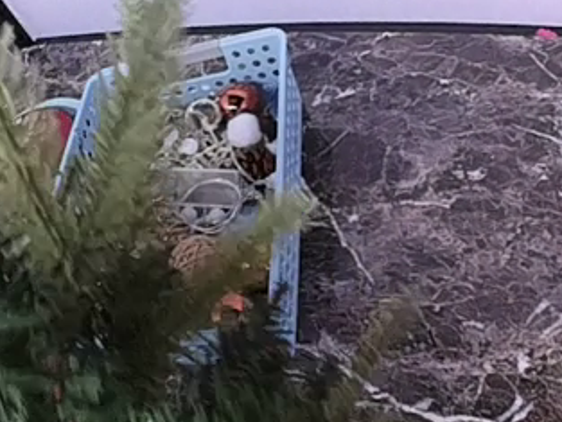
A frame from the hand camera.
more remote of the surface at (367, 270) and the surface at (521, 410): The surface at (367, 270)
the surface at (338, 187) depth value: 530 mm
the surface at (449, 38) depth estimate: 585 mm
lens-to-surface at (525, 15) distance: 581 mm
nearer of the surface at (69, 60) and the surface at (561, 367): The surface at (561, 367)
measured distance the surface at (367, 270) to the surface at (338, 187): 85 mm
line length the surface at (561, 367) to the surface at (449, 38): 341 mm
